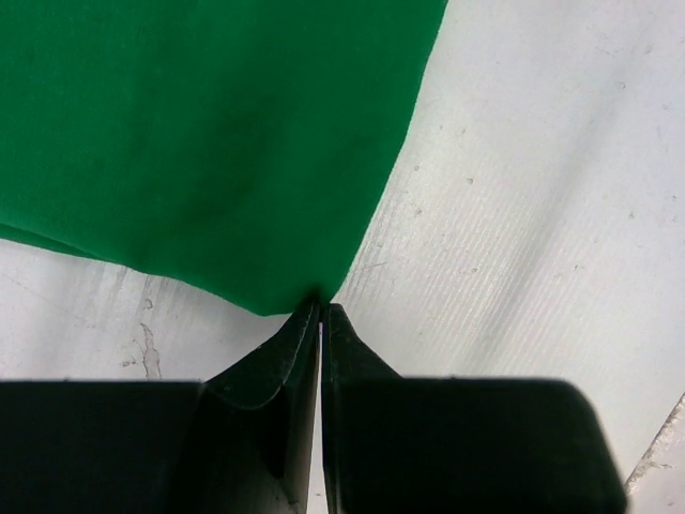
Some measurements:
sensor-to-pixel [225, 121] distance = 13.9 cm
sensor-to-pixel [460, 154] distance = 16.6 cm
sensor-to-pixel [381, 104] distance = 14.3 cm
sensor-to-pixel [305, 344] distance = 10.3 cm
sensor-to-pixel [676, 170] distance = 19.4 cm
sensor-to-pixel [264, 221] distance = 14.9 cm
